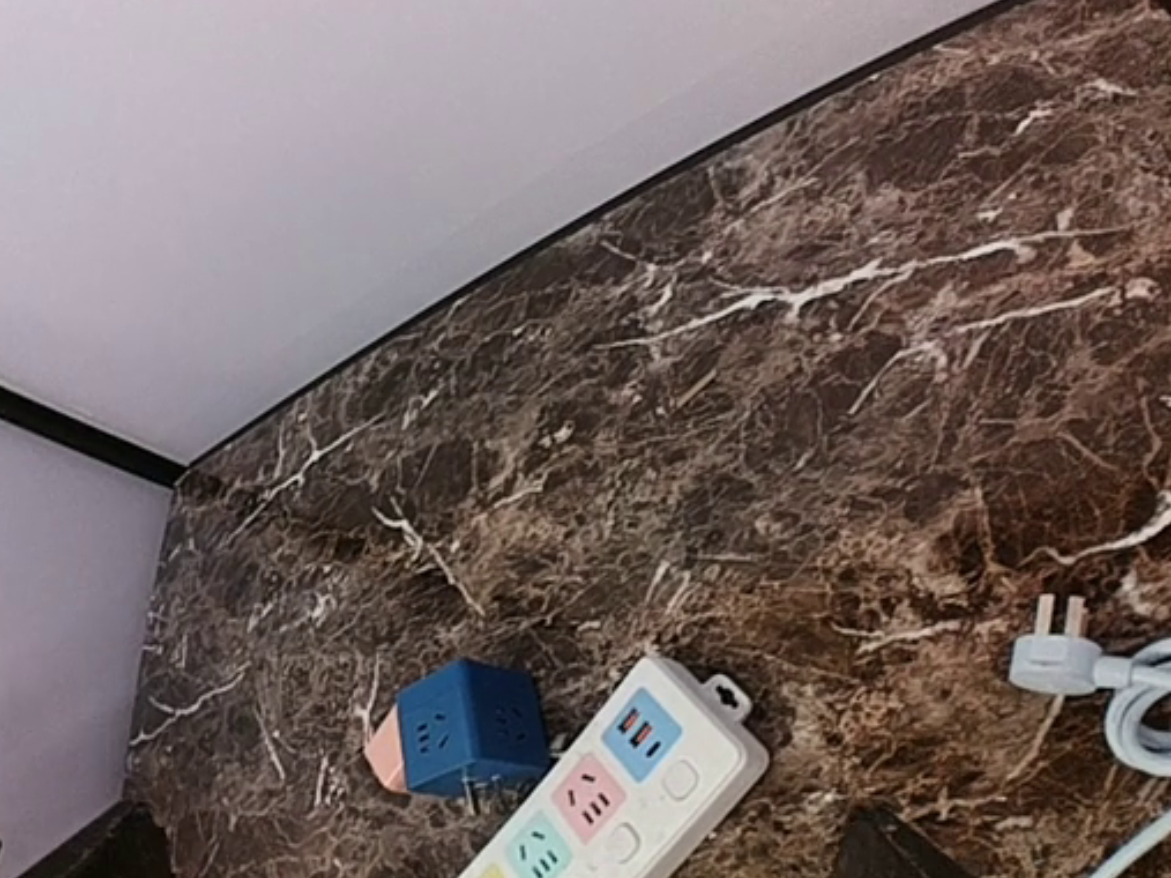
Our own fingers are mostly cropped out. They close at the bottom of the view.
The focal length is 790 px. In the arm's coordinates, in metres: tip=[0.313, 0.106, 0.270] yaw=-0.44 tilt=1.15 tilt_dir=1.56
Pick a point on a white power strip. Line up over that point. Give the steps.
White power strip: at (664, 763)
Where the gripper would land: (949, 829)
Gap right in the image ≈ -0.119 m
Gap up in the image ≈ 0.048 m
Image right, in the arm's axes = (cos(yaw), sin(yaw)) = (cos(-0.44), sin(-0.44)) = (0.905, -0.426)
Image up, in the arm's axes = (-sin(yaw), cos(yaw)) = (0.426, 0.905)
Move = gap right × image right + gap up × image up = -0.119 × (0.905, -0.426) + 0.048 × (0.426, 0.905) = (-0.087, 0.094) m
New position = tip + move = (0.313, 0.106) + (-0.087, 0.094) = (0.226, 0.200) m
Distance to move = √((-0.087)² + 0.094²) = 0.128 m
Lined up before moving (within 0.02 m)? 0.128 ≥ 0.02, so no
